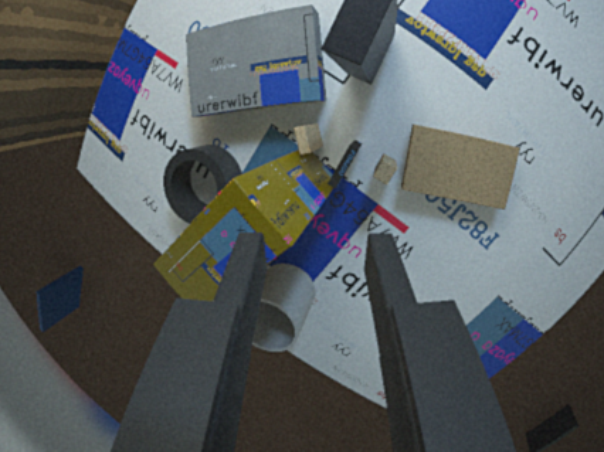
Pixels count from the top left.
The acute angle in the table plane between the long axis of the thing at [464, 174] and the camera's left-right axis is 6°.
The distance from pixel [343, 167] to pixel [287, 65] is 13.3 centimetres.
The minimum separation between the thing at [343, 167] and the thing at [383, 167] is 2.8 centimetres.
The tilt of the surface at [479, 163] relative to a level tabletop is 0°.
